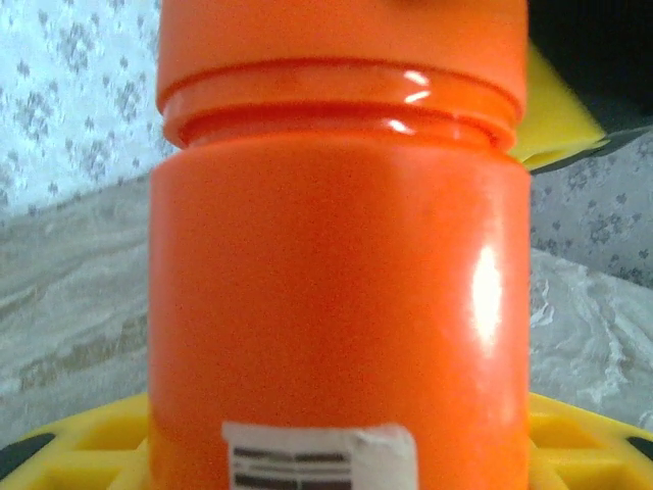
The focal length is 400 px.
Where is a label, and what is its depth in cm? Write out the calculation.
Location: (316, 454)
Opposite edges: (229, 456), (415, 456)
Size in pixels = 415 - 229 = 186 px
Real size ~ 2.2 cm
Depth = focal length * real size / size in pixels = 400 * 2.2 / 186 = 4.7 cm
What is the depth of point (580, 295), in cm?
46.4
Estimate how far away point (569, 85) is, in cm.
9.0
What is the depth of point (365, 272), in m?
0.05
